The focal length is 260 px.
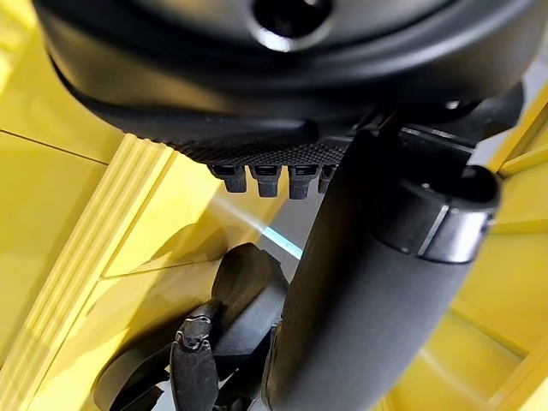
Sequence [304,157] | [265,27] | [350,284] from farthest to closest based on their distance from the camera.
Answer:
[304,157] > [350,284] > [265,27]

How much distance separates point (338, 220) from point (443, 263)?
0.90 inches

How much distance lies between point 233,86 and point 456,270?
0.058 meters

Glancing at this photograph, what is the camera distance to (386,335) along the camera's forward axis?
6.4 cm

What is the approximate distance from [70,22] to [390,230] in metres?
0.067

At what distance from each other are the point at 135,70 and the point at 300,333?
0.250ft

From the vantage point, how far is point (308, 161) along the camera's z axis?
3.59 inches

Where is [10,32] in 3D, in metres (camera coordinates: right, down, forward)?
(-0.193, -0.129, 0.175)

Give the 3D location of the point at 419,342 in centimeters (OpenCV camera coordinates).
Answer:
(3.4, 3.2, 6.6)

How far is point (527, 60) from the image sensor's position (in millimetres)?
44

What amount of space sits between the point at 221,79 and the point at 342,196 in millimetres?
35

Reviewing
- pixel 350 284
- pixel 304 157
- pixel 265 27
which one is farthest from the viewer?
pixel 304 157

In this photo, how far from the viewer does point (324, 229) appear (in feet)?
0.217

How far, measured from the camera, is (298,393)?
0.087m

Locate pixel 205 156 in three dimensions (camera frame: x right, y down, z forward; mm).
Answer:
(-27, -20, 87)

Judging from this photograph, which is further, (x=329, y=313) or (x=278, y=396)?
(x=278, y=396)

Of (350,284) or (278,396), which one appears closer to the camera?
(350,284)

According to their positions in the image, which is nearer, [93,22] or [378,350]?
[93,22]

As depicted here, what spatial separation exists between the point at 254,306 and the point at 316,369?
0.190 meters

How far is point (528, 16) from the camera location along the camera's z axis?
0.037m

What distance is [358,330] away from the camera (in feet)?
0.216

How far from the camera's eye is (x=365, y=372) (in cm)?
7.2

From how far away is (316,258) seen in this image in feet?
0.228
